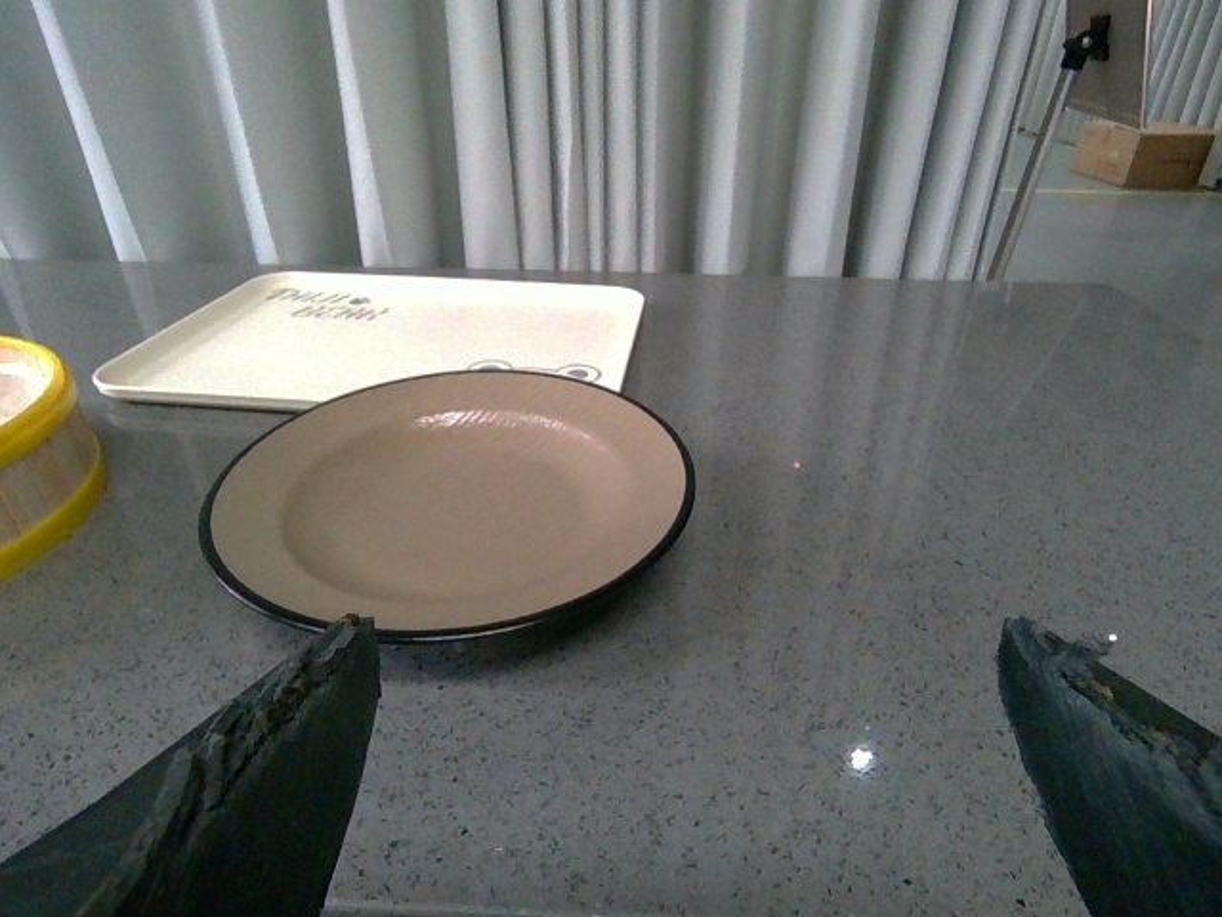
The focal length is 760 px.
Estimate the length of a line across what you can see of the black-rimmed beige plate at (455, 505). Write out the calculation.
Physical size ≈ 21.2 cm
Edge pixels: (200, 537), (691, 475)
Size in pixels = sqrt((691 - 200)^2 + (537 - 475)^2) = 495 px
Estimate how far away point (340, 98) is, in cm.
73.5
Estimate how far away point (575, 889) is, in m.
0.235
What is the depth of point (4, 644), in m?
0.323
